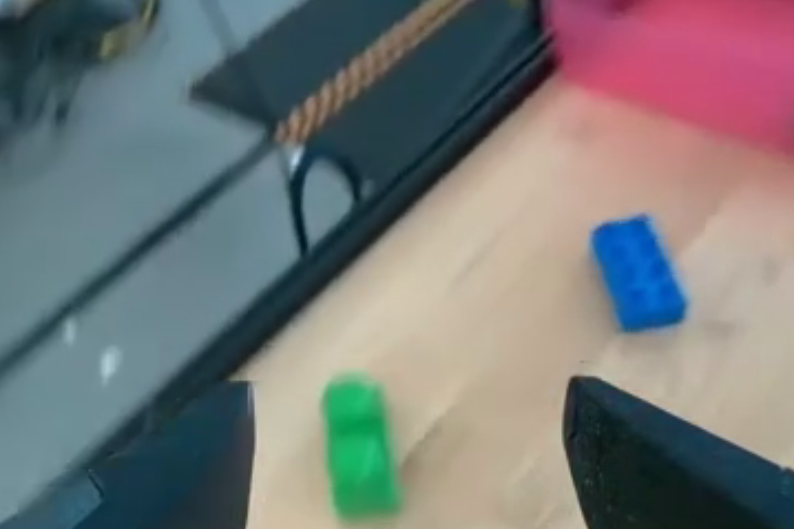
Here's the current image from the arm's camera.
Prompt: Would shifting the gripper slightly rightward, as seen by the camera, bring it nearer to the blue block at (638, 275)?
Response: yes

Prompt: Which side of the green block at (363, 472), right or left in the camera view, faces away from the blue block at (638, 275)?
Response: left

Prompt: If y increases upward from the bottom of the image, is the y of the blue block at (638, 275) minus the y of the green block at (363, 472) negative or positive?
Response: positive

